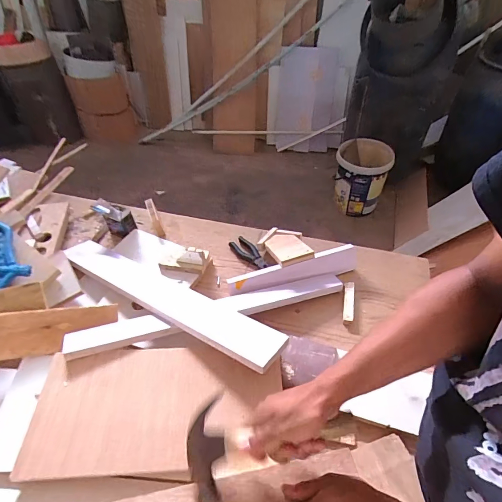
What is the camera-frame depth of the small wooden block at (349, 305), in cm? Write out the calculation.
Edges: (349, 281), (348, 323)
Actual span across the line of sight ≈ 9.1 cm
Span in the image = √((349 - 348)² + (323 - 281)²) = 42 px
Focal length ≈ 340 px
Distance = focal length · actual span / span in the image = 340 · 9.1 / 42 = 73.7 cm
